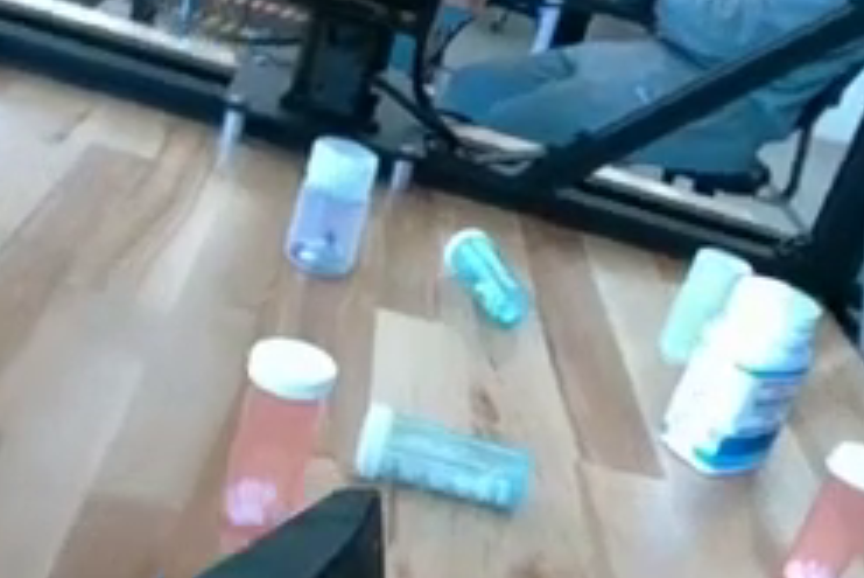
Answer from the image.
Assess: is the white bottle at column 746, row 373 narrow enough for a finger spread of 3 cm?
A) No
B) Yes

A

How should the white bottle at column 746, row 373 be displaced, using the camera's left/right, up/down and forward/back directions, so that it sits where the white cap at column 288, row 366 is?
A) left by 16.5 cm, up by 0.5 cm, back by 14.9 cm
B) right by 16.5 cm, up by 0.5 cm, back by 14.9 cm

A

